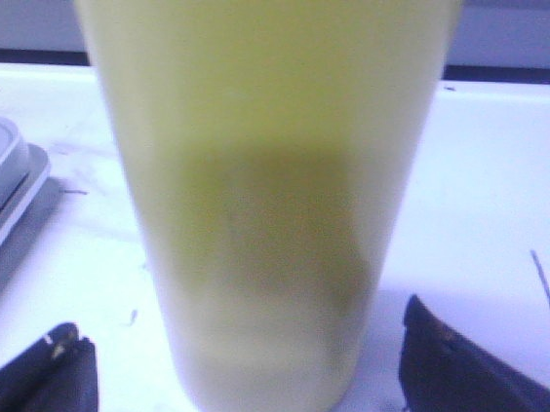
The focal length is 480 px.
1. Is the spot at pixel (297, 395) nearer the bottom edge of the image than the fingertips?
yes
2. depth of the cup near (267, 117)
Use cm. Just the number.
7.1
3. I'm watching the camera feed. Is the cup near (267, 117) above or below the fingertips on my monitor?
above
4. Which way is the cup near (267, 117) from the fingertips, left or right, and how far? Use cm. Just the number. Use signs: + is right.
0.2
